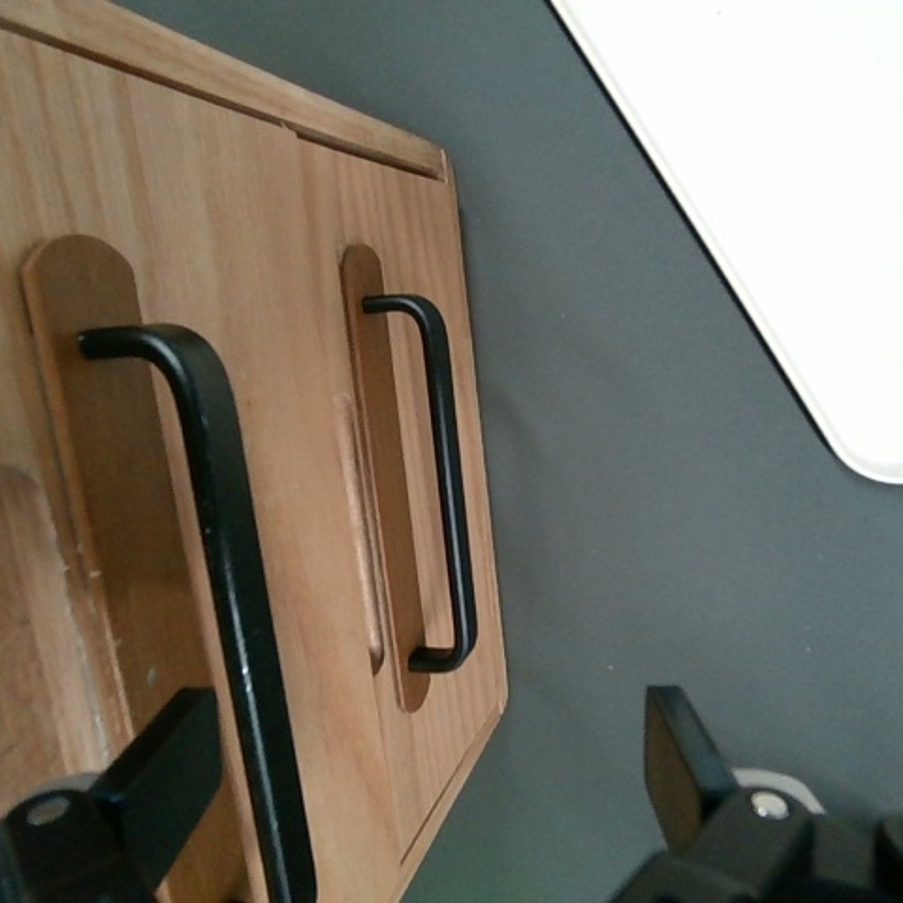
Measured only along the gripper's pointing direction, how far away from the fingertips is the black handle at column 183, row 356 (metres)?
0.015
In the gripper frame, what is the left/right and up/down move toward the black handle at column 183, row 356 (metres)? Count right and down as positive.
(-0.054, -0.073)
